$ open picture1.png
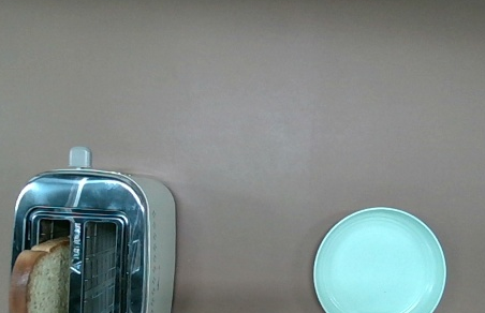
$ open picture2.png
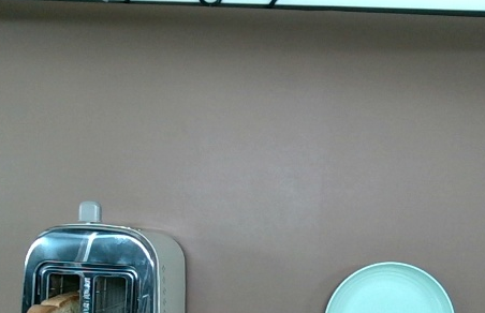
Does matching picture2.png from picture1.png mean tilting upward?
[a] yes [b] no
a
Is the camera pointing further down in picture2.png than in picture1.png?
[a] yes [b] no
b
